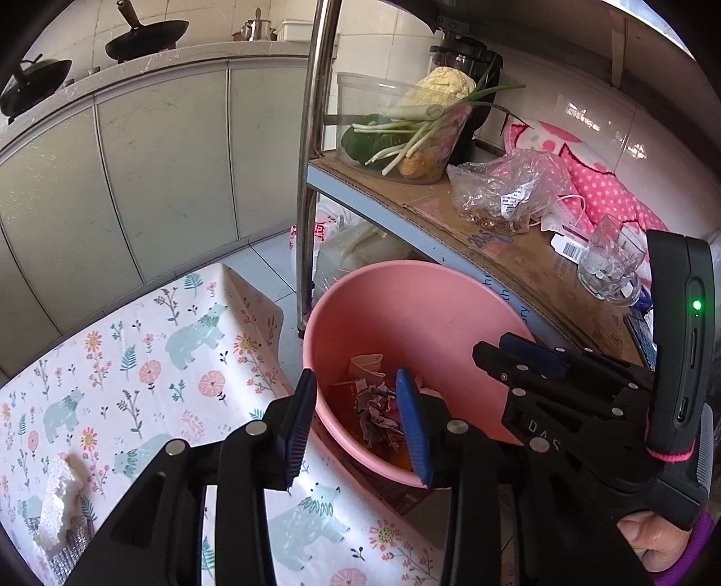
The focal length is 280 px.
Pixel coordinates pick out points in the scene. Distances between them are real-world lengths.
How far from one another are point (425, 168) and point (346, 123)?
137 millimetres

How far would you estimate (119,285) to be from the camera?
66.6 centimetres

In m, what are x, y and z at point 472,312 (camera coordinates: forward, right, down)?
(0.303, 0.132, 0.006)

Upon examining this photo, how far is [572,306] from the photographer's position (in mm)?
244

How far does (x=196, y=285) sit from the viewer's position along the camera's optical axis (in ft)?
0.75

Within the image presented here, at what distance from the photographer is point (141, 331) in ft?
0.63

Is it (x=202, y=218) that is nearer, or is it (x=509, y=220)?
(x=509, y=220)

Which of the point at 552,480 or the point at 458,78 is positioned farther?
the point at 458,78

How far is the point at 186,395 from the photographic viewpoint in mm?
171

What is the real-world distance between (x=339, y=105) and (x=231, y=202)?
25.25 inches

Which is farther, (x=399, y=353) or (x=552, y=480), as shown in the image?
(x=399, y=353)

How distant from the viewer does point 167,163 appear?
1.897ft

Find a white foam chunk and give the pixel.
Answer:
(59, 505)

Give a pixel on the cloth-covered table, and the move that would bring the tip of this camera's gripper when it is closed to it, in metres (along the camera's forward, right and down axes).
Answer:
[149, 361], offset (0.049, -0.173, 0.010)

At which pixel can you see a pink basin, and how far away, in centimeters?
(428, 307), 32.6 centimeters

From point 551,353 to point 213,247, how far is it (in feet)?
3.35

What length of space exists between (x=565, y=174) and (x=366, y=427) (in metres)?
0.37

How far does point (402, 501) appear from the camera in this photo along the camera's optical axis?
1.058ft

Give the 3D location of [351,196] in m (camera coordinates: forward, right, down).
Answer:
(0.393, -0.010, -0.164)

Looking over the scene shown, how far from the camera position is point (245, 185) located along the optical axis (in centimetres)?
82.7
